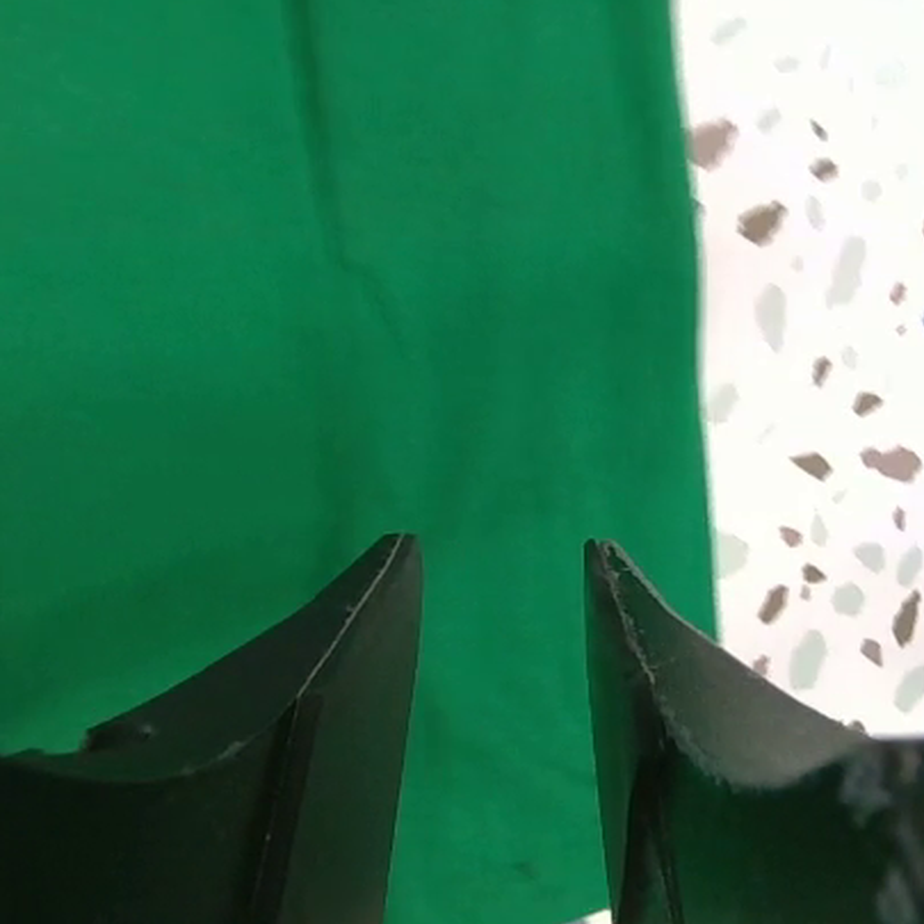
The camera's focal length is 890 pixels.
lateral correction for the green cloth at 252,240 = 5.7 cm left
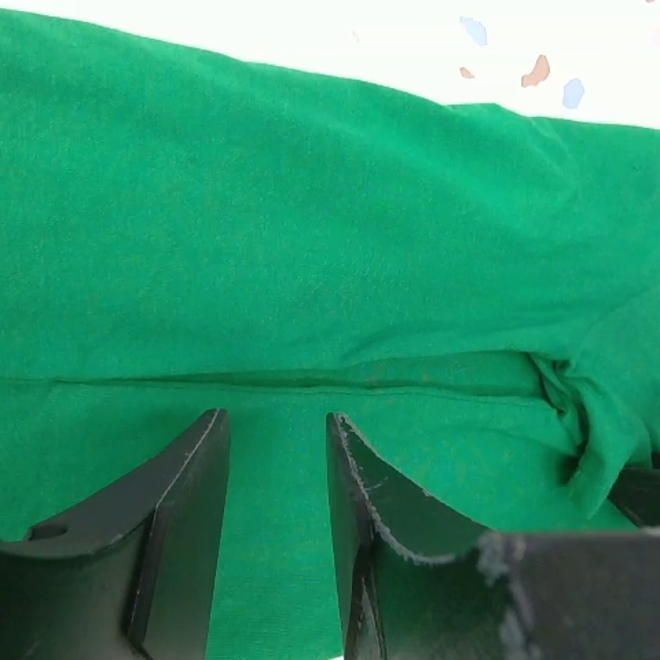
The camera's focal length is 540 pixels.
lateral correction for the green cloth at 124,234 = 4.7 cm left
